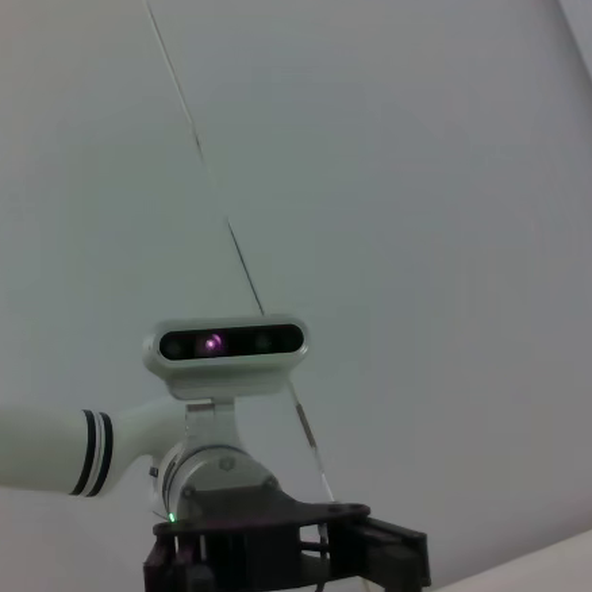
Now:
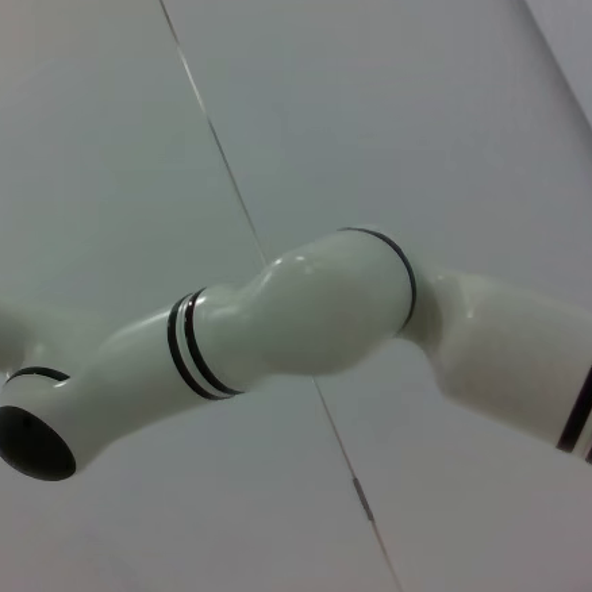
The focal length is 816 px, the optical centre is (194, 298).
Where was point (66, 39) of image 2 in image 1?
out of view
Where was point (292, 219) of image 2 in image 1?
[241, 130]
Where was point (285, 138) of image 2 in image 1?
[236, 38]
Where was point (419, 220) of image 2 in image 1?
[377, 132]
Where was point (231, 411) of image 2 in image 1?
hidden
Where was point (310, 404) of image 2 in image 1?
hidden
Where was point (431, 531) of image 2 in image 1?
[374, 456]
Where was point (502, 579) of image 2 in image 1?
[443, 502]
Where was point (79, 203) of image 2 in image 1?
[9, 110]
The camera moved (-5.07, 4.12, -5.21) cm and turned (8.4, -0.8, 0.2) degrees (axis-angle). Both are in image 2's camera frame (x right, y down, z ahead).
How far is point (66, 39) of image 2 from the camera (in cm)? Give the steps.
Same point in image 1: out of view, so can't triangulate
Depth by eye ≈ 100.1 cm
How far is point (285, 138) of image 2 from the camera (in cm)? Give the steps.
Same point in image 1: (236, 38)
Lens distortion: small
Corrected for the turn = (236, 38) rotated by (-8.4, 0.8, -0.2) degrees = (245, 164)
Disparity in x = 245 − 285 = -40 px
Pixels from centre = 245 − 194 = 51 px
Depth = (focal length × move right − pixels from centre × move ahead) / disparity = (816 × (-5.07) − 51 × (-5.21)) / (-40) = (-4137.12 − (-265.71)) / (-40) = -3871.41 / (-40) = 96.8 cm
